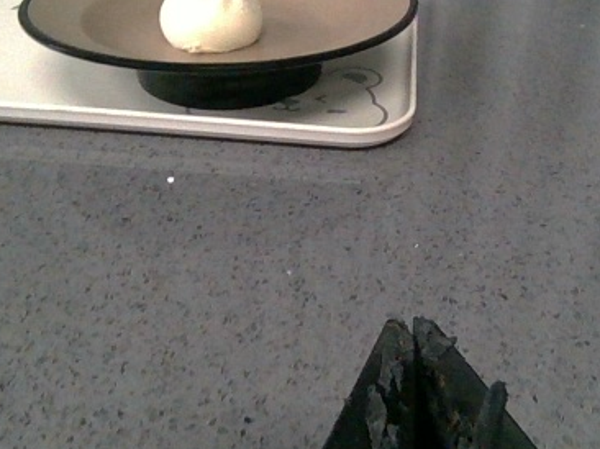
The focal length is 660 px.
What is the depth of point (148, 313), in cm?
23.1
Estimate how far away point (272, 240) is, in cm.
27.0
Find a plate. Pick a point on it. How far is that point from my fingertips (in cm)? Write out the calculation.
Where the fingertips would meet: pixel (393, 336), depth ~ 10.0 cm
Plate: pixel (328, 5), depth ~ 43.4 cm
Forward = object depth - fingertip depth = 43.4 - 10.0 = 33.4 cm
Right of the fingertips ~ -1.7 cm
Down from the fingertips ~ -14.5 cm
Straight-line distance = sqrt(forward**2 + right**2 + down**2) = sqrt(33.4**2 + (-1.7)**2 + (-14.5)**2) = 36.5 cm
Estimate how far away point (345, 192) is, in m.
0.30
